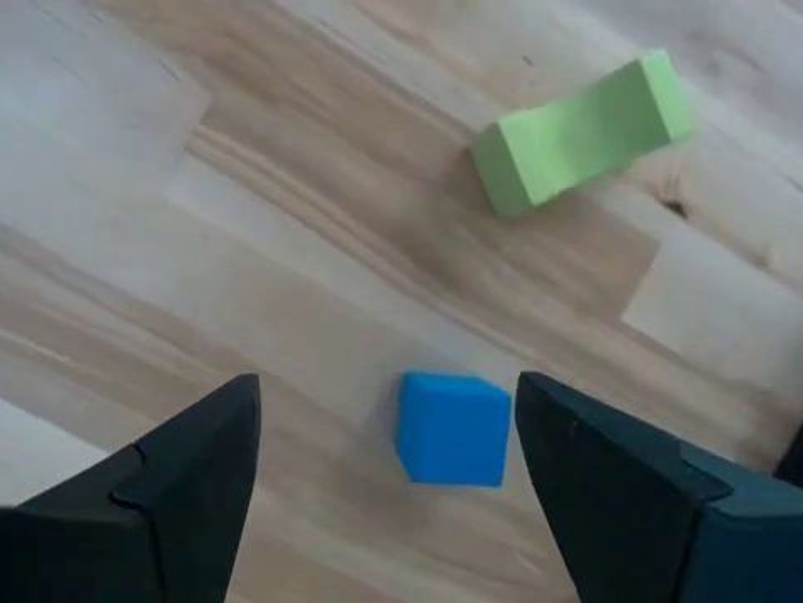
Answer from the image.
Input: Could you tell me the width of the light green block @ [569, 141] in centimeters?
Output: 3 centimeters.
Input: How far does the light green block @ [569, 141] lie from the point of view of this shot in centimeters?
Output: 18 centimeters.
